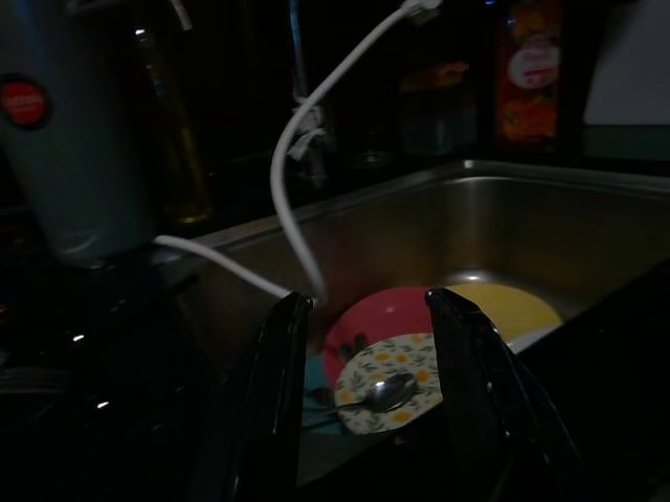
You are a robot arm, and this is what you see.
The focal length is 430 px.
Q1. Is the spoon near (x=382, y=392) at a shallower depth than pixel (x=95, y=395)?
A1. no

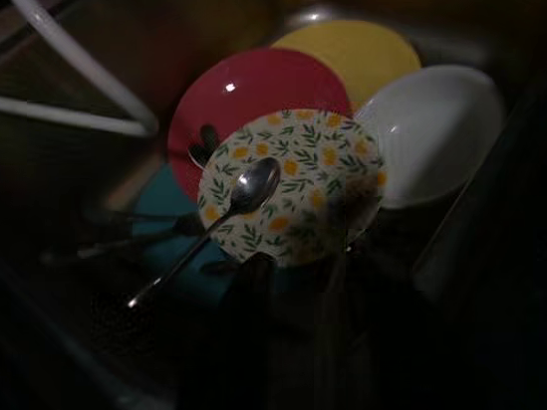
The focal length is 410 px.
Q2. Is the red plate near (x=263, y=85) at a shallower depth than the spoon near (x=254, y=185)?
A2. no

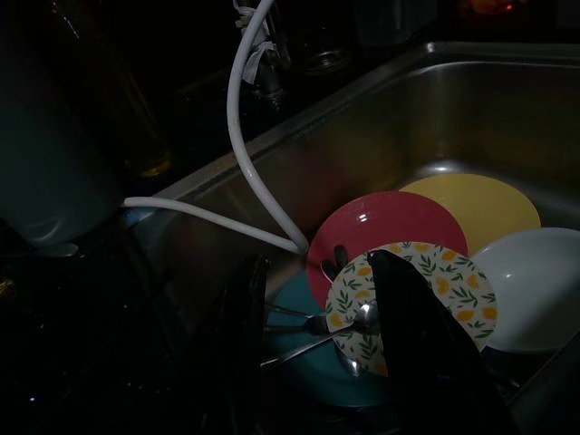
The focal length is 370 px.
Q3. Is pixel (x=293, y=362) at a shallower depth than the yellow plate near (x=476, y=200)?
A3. yes

